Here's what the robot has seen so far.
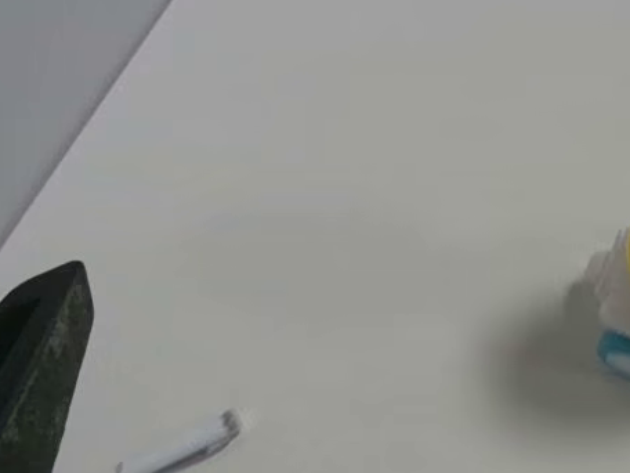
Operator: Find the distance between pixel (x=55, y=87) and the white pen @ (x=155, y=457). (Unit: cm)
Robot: 18 centimeters
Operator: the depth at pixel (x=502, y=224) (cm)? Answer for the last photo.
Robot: 34 centimeters
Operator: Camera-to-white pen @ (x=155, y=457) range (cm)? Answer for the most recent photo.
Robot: 33 centimeters
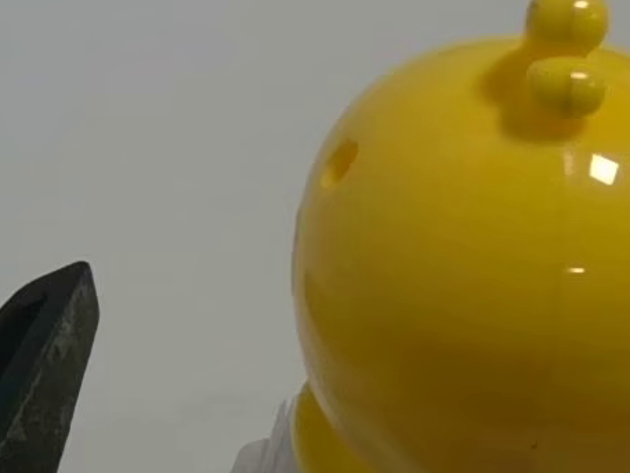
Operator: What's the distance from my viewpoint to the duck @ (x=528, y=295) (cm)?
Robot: 8 centimeters
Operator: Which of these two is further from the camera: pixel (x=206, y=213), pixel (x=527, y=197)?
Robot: pixel (x=206, y=213)
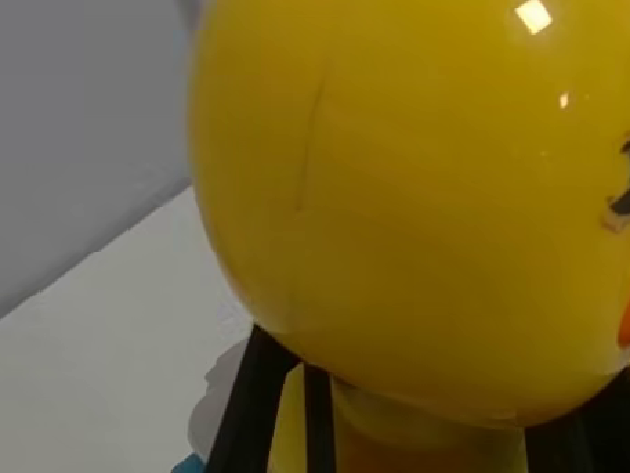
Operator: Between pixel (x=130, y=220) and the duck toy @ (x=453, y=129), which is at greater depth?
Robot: pixel (x=130, y=220)
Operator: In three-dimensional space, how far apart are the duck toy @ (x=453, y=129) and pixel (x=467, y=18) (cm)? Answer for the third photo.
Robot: 1 centimeter
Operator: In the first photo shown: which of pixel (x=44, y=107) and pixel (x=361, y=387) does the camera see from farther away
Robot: pixel (x=44, y=107)
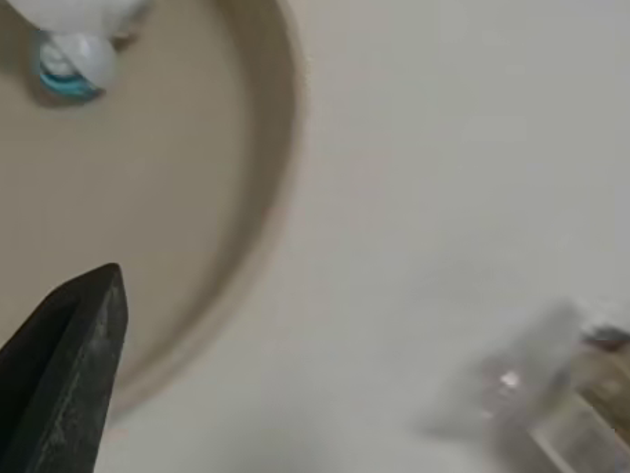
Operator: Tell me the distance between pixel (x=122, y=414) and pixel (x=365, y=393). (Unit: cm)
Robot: 7 centimeters
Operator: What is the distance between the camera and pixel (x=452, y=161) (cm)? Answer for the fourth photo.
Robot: 28 centimeters
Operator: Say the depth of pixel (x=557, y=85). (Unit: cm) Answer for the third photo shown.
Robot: 8 centimeters
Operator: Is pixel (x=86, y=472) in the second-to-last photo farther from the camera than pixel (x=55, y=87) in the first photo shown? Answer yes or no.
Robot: no
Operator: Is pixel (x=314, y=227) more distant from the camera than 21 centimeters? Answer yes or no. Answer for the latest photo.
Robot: yes
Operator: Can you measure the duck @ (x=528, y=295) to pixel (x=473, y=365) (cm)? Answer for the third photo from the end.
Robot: 1 centimeter
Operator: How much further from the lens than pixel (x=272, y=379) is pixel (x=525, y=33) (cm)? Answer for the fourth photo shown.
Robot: 5 centimeters
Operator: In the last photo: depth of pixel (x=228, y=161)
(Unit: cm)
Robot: 28 centimeters
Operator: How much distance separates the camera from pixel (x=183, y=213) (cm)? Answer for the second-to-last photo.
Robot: 37 centimeters
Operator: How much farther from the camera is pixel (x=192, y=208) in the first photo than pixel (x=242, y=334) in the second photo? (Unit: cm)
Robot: 17 centimeters
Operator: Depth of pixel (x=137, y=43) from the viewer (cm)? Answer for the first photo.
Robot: 45 centimeters
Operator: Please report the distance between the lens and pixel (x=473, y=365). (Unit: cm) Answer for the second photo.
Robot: 8 centimeters
